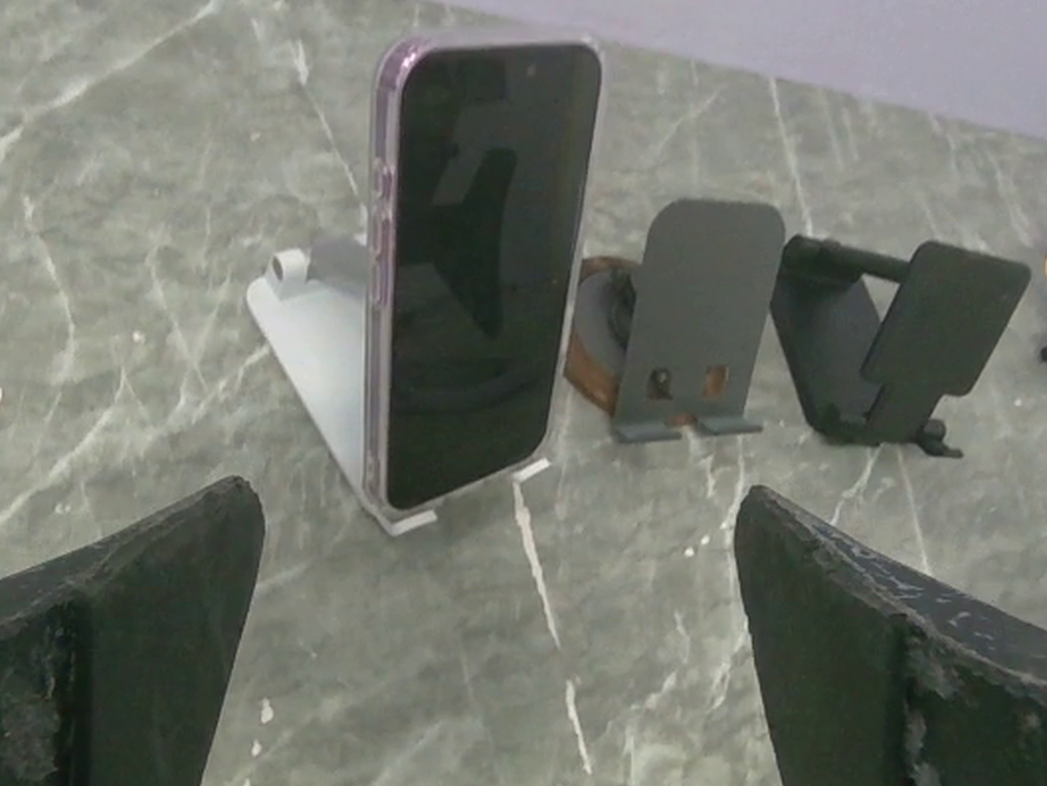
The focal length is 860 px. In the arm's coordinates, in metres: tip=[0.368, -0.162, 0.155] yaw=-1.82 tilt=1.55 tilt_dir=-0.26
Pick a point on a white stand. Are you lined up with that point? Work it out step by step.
White stand: at (317, 367)
Spot straight below the gripper: (331, 735)
Gap right in the picture ≈ -0.026 m
Gap up in the picture ≈ 0.128 m
Picture right, in the arm's axes = (cos(yaw), sin(yaw)) = (cos(-1.82), sin(-1.82)) = (-0.247, -0.969)
Picture up, in the arm's axes = (-sin(yaw), cos(yaw)) = (0.969, -0.247)
Move = gap right × picture right + gap up × picture up = -0.026 × (-0.247, -0.969) + 0.128 × (0.969, -0.247) = (0.130, -0.006) m
New position = tip + move = (0.368, -0.162) + (0.130, -0.006) = (0.498, -0.168) m
Length of the move = √(0.130² + (-0.006)²) = 0.130 m
Lined up (within 0.02 m)? 0.130 ≥ 0.02, so no
